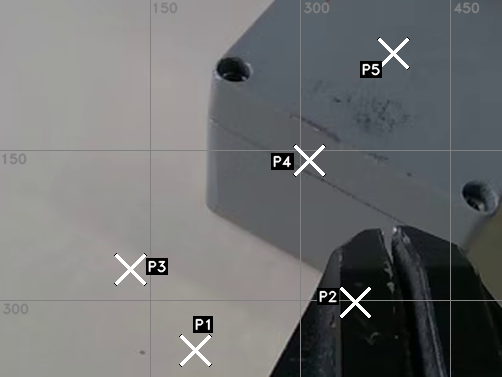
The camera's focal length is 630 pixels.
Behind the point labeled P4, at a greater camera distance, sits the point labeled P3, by 0.030 metres.
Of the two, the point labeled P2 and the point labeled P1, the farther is the point labeled P1.
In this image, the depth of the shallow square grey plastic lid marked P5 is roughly 0.155 metres.
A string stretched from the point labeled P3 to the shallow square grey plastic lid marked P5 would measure 0.092 metres.
